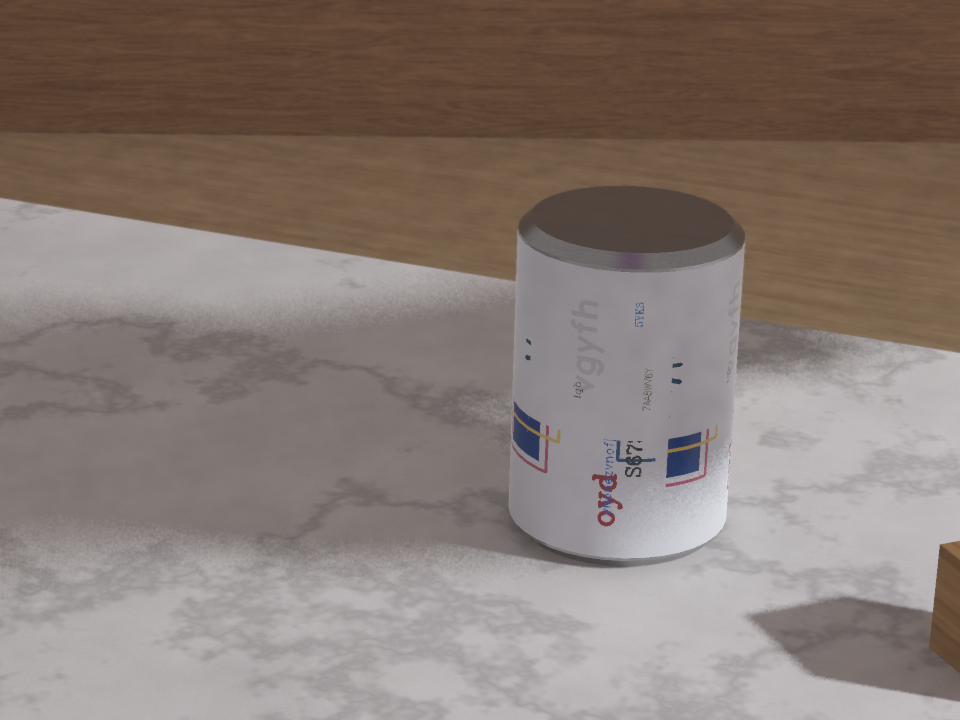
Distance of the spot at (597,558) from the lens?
86 cm

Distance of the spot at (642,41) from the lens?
422 cm

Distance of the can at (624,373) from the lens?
84 cm

